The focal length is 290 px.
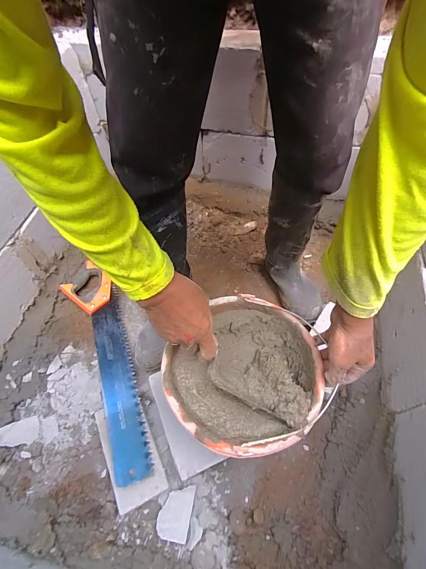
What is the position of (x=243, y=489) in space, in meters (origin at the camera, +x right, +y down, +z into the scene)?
(0.061, 0.404, 0.581)

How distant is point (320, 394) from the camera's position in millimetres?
433

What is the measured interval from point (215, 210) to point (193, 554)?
0.861 metres

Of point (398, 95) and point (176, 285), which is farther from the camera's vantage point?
point (176, 285)

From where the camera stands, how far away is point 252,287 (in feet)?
2.755

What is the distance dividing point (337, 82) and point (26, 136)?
367mm

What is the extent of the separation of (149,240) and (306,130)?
0.278 m

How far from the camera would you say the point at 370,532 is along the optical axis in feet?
1.664

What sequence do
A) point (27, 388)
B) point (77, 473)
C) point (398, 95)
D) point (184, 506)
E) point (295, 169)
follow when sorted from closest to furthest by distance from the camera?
point (398, 95), point (295, 169), point (184, 506), point (77, 473), point (27, 388)

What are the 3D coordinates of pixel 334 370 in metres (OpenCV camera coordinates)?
(0.167, 0.119, 0.404)

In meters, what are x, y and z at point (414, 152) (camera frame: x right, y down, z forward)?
(0.153, -0.100, 0.223)

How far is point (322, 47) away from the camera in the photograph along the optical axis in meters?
0.360

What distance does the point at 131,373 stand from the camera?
67.3cm

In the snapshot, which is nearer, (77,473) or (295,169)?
(295,169)

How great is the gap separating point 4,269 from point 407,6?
76.4 cm

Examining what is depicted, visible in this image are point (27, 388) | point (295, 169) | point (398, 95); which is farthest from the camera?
point (27, 388)

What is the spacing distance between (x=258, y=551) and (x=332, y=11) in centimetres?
81.2

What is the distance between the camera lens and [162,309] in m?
0.373

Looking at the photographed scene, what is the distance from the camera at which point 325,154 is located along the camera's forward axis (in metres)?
0.434

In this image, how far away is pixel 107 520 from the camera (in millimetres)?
559

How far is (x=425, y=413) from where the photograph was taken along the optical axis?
18.11 inches

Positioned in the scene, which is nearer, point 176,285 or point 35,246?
point 176,285

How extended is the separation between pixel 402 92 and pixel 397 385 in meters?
0.528
